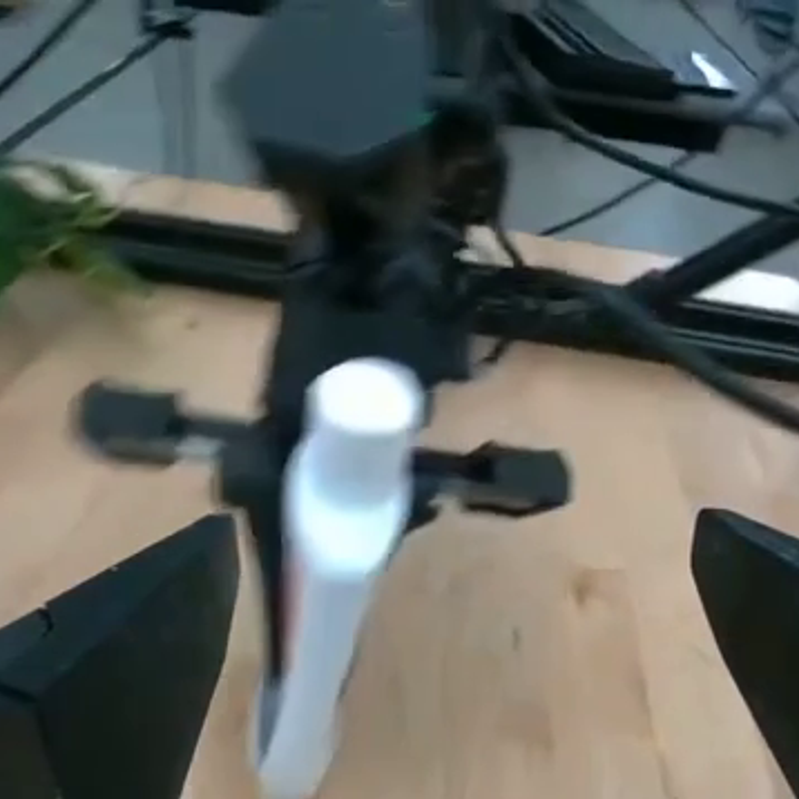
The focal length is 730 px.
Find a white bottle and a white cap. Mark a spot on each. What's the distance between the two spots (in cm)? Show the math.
White bottle: pixel (347, 472), depth ≈ 17.6 cm
White cap: pixel (367, 393), depth ≈ 17.7 cm
Difference across the image ≈ 2.0 cm
Depth difference = 17.7 - 17.6 = 0.1 cm
Straight-line distance = √(difference across the image² + depth difference²) = √(2.0² + 0.1²) = 2.0 cm
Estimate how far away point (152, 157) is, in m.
2.758
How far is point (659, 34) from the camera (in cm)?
95.0
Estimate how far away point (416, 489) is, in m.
0.262
